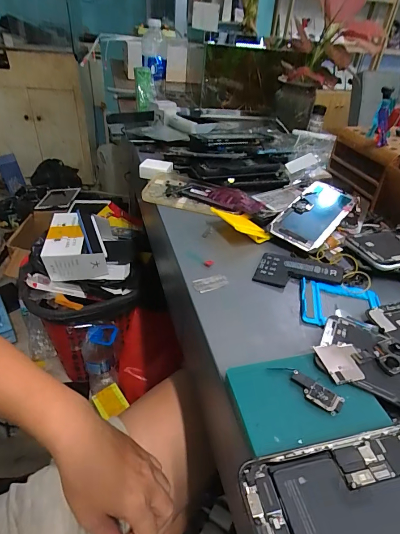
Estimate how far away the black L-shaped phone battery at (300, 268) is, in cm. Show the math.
Edge pixels: (256, 267), (342, 281)
Real span ≈ 10.2 cm
Span in the image = √((342 - 256)² + (281 - 267)²) = 87 px
Focal length ≈ 340 px
Depth = focal length · real span / span in the image = 340 · 10.2 / 87 = 39.9 cm
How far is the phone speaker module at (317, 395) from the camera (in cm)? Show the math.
Edge pixels: (290, 377), (341, 409)
Real span ≈ 4.6 cm
Span in the image = √((341 - 290)² + (409 - 377)²) = 60 px
Depth = focal length · real span / span in the image = 340 · 4.6 / 60 = 26.1 cm
